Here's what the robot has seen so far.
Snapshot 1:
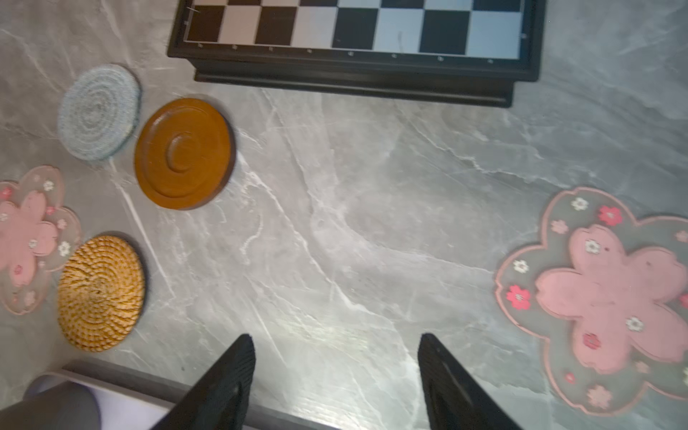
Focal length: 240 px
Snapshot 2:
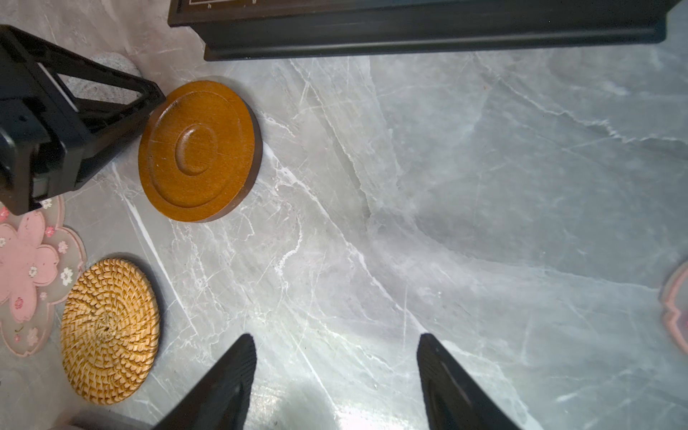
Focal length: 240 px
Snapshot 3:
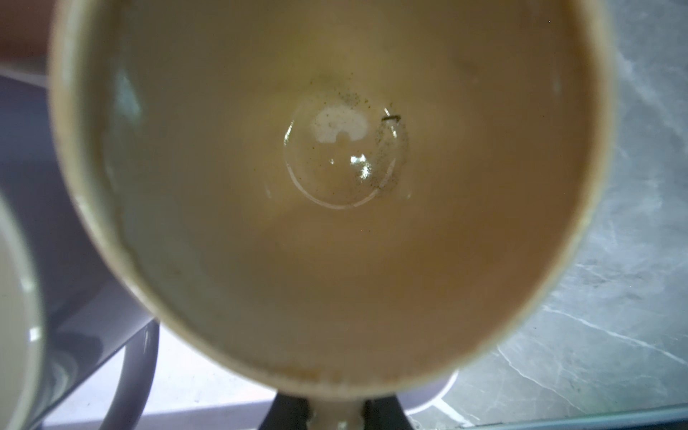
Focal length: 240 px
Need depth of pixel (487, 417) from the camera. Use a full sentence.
The picture puts pixel (487, 417) at a depth of 160 millimeters.
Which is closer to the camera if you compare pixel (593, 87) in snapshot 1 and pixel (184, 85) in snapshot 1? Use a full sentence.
When pixel (593, 87) in snapshot 1 and pixel (184, 85) in snapshot 1 are compared by distance to the camera, the closer is pixel (593, 87) in snapshot 1.
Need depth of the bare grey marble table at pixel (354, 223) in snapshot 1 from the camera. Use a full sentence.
By my estimate, the bare grey marble table at pixel (354, 223) in snapshot 1 is 219 millimeters from the camera.
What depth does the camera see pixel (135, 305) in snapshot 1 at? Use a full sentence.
The distance between the camera and pixel (135, 305) in snapshot 1 comes out to 235 millimeters.
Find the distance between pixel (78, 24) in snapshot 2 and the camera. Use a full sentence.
The depth of pixel (78, 24) in snapshot 2 is 257 millimeters.
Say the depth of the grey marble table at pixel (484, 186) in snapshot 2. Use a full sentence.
From where the picture was taken, the grey marble table at pixel (484, 186) in snapshot 2 is about 154 millimeters away.
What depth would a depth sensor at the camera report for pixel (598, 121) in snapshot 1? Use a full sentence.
The depth at pixel (598, 121) in snapshot 1 is 199 millimeters.
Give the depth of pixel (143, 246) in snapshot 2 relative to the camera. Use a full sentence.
From where the picture was taken, pixel (143, 246) in snapshot 2 is about 210 millimeters away.
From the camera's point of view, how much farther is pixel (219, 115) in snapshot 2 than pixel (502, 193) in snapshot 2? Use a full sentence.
From the camera, pixel (219, 115) in snapshot 2 is more distant than pixel (502, 193) in snapshot 2 by 45 millimeters.
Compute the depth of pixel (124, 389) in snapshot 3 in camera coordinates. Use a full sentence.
The estimated depth of pixel (124, 389) in snapshot 3 from the camera is 100 millimeters.
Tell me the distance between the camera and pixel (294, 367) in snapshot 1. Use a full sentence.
Relative to the camera, pixel (294, 367) in snapshot 1 sits at a depth of 213 millimeters.
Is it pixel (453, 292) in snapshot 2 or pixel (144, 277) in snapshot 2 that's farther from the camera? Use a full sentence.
From the camera's viewpoint, the farther of pixel (453, 292) in snapshot 2 and pixel (144, 277) in snapshot 2 is pixel (144, 277) in snapshot 2.
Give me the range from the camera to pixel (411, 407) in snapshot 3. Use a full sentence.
The camera is separated from pixel (411, 407) in snapshot 3 by 139 millimeters.
